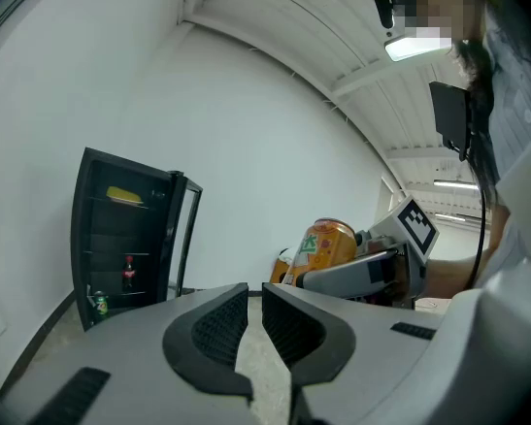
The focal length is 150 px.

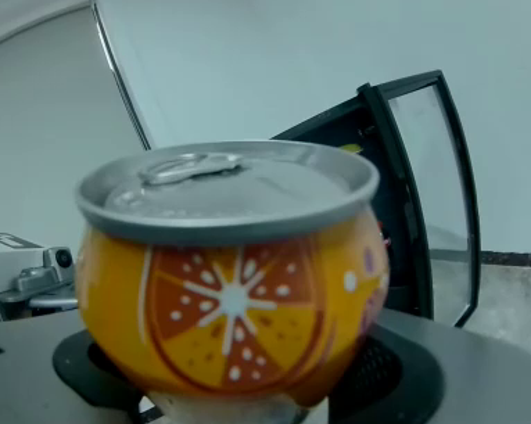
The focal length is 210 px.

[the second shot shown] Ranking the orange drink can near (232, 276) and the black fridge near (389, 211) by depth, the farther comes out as the black fridge.
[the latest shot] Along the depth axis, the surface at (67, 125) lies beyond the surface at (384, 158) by 10.2 inches.
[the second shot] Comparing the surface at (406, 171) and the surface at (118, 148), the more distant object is the surface at (118, 148).
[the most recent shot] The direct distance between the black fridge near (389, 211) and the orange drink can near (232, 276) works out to 30.1 inches.
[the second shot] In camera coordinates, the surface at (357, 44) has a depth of 33.6 inches.
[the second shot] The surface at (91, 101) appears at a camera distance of 34.1 inches.
